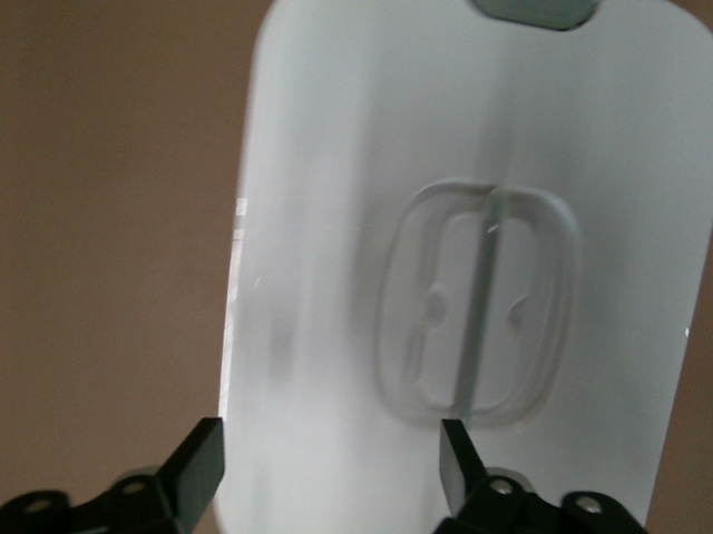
### What's the z-distance of the lid at (334, 221) from the camera?
1. 102 mm 2. 48 mm 3. 216 mm 4. 459 mm
3.

### Nearer to camera: the spot at pixel (580, 363), or the spot at pixel (153, 502)?
1. the spot at pixel (153, 502) 2. the spot at pixel (580, 363)
1.

### How much distance lies between the spot at pixel (612, 399) and the lid at (334, 221), point to point?
1. 22 mm 2. 45 mm 3. 92 mm 4. 187 mm
4.

### What's the range from the camera to the spot at pixel (298, 110)?
1. 142 mm 2. 208 mm 3. 304 mm
2.

### Say the depth of the spot at pixel (369, 497).
1. 116 mm 2. 57 mm 3. 235 mm
3.

### Length of the straight line joining the spot at pixel (390, 278) and the spot at pixel (369, 497)?
1. 376 mm 2. 258 mm 3. 122 mm 4. 177 mm
3.

